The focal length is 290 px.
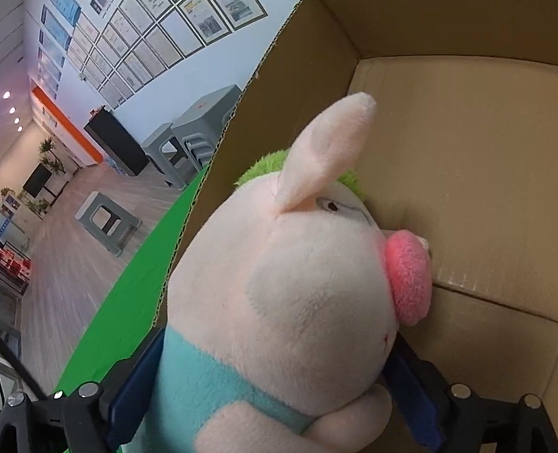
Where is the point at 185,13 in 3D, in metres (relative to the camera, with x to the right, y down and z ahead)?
(-0.489, -1.162, 1.151)

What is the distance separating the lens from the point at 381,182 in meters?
0.163

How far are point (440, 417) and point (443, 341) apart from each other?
6.4 centimetres

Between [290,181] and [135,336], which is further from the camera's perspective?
[135,336]

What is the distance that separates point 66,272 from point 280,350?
340.2cm

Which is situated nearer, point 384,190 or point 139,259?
point 384,190

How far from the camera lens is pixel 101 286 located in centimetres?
184.7

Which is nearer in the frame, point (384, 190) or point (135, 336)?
point (384, 190)

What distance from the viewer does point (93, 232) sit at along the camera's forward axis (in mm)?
1904

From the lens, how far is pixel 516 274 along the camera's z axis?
10.0 centimetres

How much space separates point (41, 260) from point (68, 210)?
1070 millimetres

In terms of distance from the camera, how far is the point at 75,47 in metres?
1.825

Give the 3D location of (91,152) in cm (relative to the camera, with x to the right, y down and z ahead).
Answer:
(-336.4, -141.0, 422.1)

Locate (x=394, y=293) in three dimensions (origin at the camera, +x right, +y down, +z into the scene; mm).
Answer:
(38, 21, 85)

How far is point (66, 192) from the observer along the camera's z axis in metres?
5.342

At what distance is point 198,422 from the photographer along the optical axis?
0.217ft

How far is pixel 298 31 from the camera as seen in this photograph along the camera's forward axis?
0.611 ft

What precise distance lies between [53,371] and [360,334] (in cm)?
269.1

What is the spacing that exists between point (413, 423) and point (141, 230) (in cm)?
226.0

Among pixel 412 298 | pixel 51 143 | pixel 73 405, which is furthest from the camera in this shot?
pixel 51 143

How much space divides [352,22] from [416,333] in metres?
0.214

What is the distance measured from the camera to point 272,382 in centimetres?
7.0

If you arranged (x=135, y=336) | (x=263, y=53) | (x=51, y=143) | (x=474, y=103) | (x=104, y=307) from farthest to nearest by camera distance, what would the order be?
1. (x=51, y=143)
2. (x=263, y=53)
3. (x=104, y=307)
4. (x=135, y=336)
5. (x=474, y=103)
